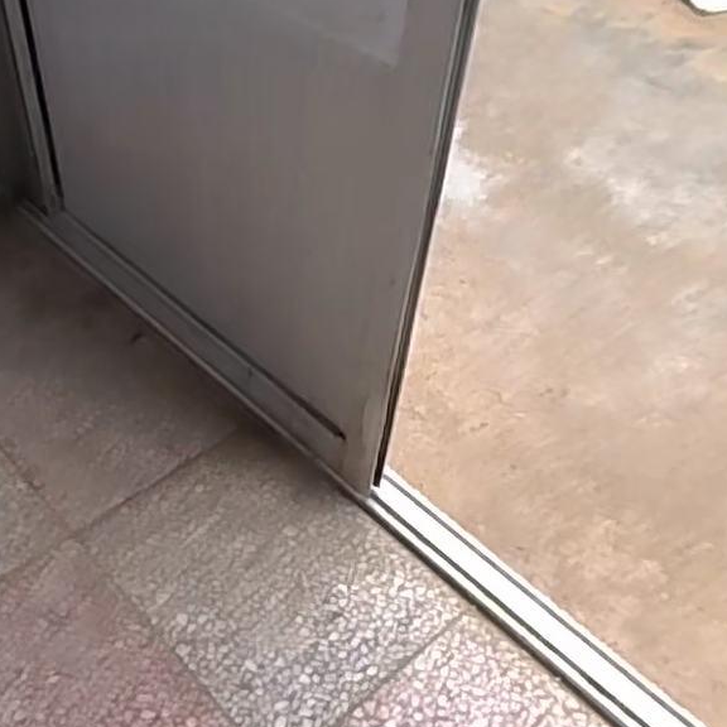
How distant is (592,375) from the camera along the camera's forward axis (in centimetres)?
156.8

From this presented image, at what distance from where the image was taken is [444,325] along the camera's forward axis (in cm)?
162.1

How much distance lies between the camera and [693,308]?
175.2 cm

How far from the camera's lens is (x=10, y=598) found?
0.932 meters

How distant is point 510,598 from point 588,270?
0.956 meters

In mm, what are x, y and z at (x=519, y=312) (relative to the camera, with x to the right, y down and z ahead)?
(291, -91, 1685)

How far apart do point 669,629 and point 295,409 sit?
1.961 ft

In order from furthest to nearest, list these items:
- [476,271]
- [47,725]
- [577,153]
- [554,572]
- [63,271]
[577,153] > [476,271] > [63,271] > [554,572] > [47,725]

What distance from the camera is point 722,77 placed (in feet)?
8.328

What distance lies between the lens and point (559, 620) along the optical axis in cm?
100.5

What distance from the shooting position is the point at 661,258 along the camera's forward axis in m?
1.870

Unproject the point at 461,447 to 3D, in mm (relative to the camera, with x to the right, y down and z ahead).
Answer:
(157, 144, 1405)

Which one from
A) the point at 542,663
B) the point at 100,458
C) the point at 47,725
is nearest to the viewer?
the point at 47,725

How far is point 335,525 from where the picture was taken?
1.078 metres

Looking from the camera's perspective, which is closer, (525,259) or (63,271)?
(63,271)

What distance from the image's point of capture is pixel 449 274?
5.697 feet

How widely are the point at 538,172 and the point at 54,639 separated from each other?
64.37 inches

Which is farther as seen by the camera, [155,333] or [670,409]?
[670,409]

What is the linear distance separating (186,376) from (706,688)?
2.710 ft

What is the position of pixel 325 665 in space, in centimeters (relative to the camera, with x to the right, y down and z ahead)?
(-4.4, 35.1, 93.1)

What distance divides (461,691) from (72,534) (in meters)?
0.514

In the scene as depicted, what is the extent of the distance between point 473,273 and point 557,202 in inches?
15.69

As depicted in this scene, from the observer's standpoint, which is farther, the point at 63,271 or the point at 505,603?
the point at 63,271
